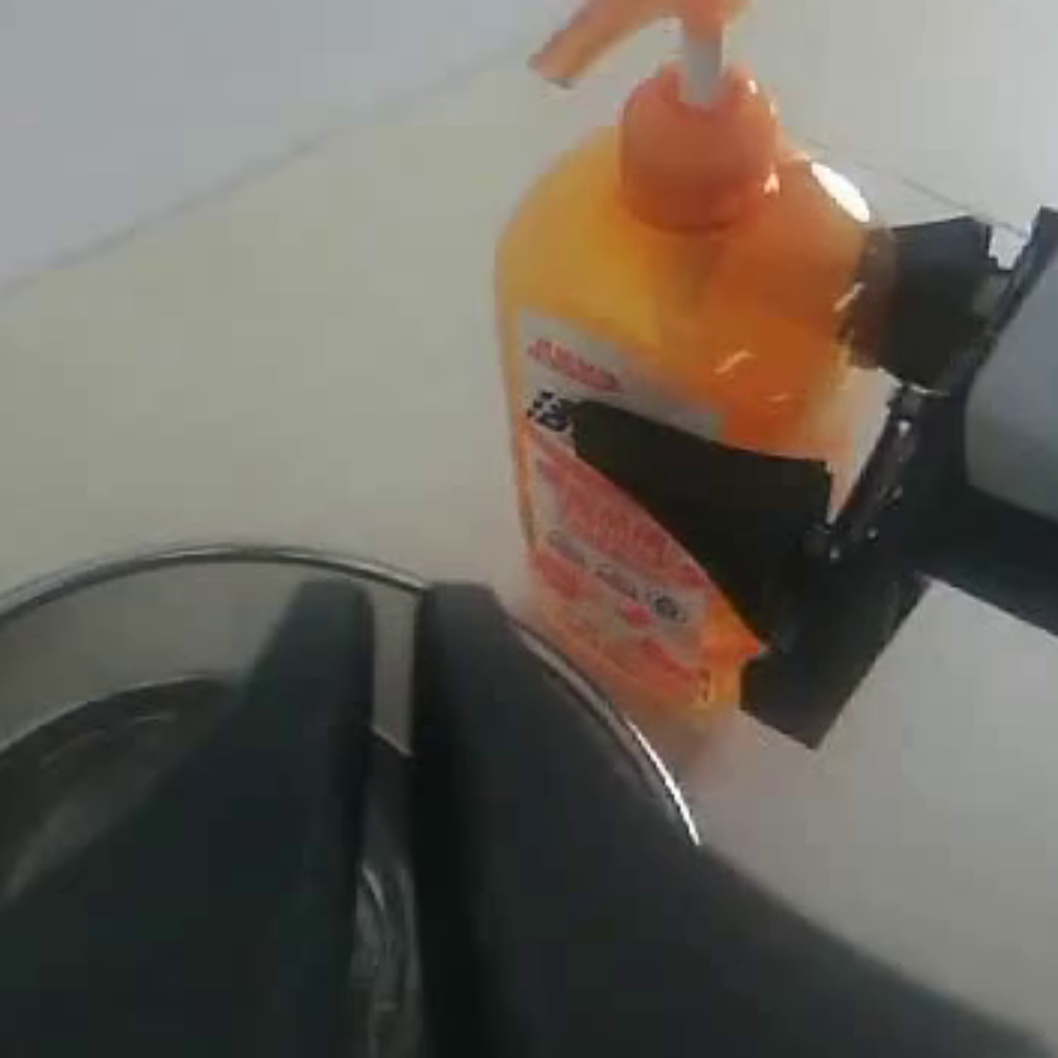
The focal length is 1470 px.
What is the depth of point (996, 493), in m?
0.31
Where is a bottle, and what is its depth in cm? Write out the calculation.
Position in the image: (684, 277)
Opposite edges: (497, 280), (848, 319)
Span in pixels = sqrt((848 - 497)^2 + (319 - 280)^2) = 353 px
Physical span: about 8.4 cm
Depth = focal length * physical span / span in pixels = 1470 * 8.4 / 353 = 35.0 cm
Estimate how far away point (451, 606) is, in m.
0.11
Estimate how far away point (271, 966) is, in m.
0.06
